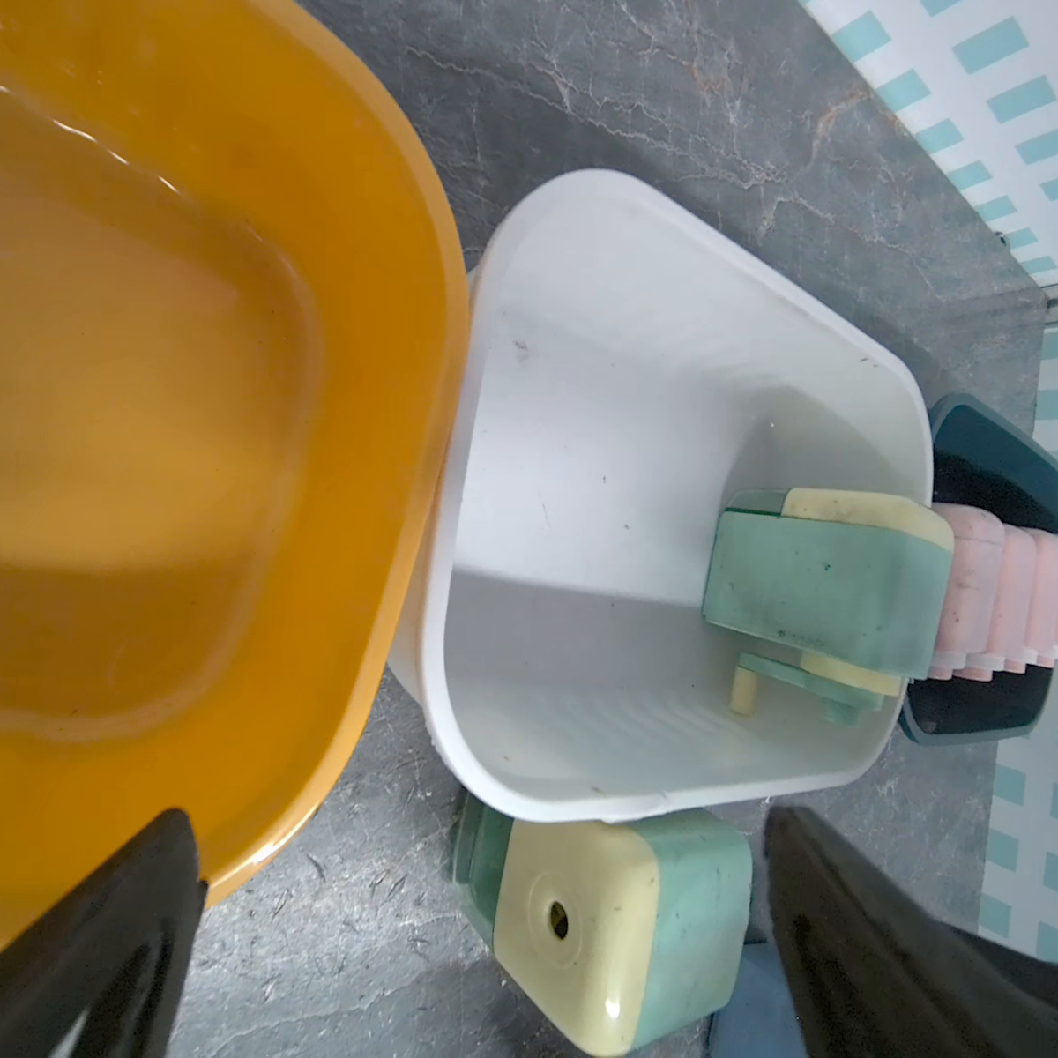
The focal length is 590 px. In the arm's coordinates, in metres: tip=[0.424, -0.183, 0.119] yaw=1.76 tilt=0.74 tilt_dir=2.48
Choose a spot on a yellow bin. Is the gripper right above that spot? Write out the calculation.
Yellow bin: pixel (47, 284)
Where the gripper would land: (287, 689)
Gap right in the picture ≈ -0.058 m
Gap up in the picture ≈ 0.102 m
Picture right, in the arm's axes = (cos(yaw), sin(yaw)) = (cos(1.76), sin(1.76)) = (-0.188, 0.982)
Picture up, in the arm's axes = (-sin(yaw), cos(yaw)) = (-0.982, -0.188)
Move = gap right * picture right + gap up * picture up = -0.058 * (-0.188, 0.982) + 0.102 * (-0.982, -0.188) = (-0.089, -0.076) m
New position = tip + move = (0.424, -0.183) + (-0.089, -0.076) = (0.335, -0.259) m
Distance to move = sqrt((-0.089)^2 + (-0.076)^2) = 0.117 m
Lined up (within 0.02 m)? 0.117 >= 0.02, so no
